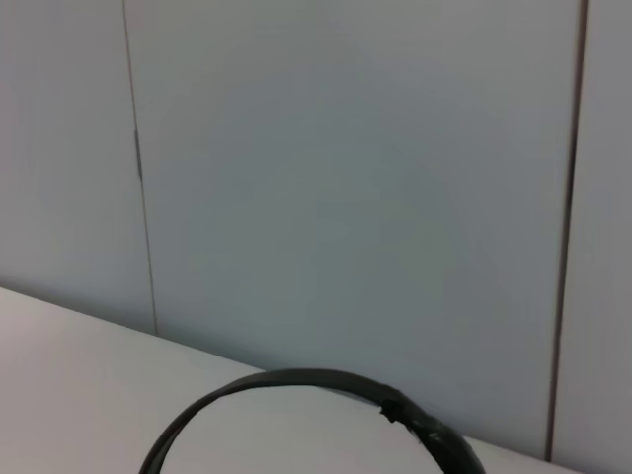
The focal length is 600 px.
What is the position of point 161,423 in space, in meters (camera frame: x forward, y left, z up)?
(0.457, 0.122, -0.140)

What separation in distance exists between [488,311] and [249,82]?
261mm

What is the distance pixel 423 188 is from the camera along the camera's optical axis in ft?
1.392

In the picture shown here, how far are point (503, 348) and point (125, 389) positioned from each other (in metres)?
0.310

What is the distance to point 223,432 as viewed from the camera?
0.445 m

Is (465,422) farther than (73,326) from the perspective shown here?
No

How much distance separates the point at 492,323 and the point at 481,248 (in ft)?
0.178

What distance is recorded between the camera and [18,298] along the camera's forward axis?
0.730 meters

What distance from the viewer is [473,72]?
0.385 meters

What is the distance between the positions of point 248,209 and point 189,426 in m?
0.185

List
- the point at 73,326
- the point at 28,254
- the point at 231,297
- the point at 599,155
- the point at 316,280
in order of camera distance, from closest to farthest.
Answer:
the point at 599,155, the point at 316,280, the point at 231,297, the point at 73,326, the point at 28,254

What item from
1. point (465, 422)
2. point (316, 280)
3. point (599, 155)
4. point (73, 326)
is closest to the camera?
point (599, 155)

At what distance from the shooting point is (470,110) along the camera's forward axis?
0.391 m

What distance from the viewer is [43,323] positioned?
65.1 cm

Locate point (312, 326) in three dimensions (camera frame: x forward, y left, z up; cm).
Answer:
(51.6, 0.9, -7.6)

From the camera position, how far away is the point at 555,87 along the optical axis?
359 mm

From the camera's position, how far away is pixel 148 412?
0.473 metres

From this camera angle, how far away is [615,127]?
346 mm

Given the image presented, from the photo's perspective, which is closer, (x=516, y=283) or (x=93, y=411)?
(x=516, y=283)

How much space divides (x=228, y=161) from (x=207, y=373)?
0.189 meters

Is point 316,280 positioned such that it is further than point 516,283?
Yes

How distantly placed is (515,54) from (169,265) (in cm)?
38.8

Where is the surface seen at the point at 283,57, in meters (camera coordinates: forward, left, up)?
(0.465, 0.030, 0.140)
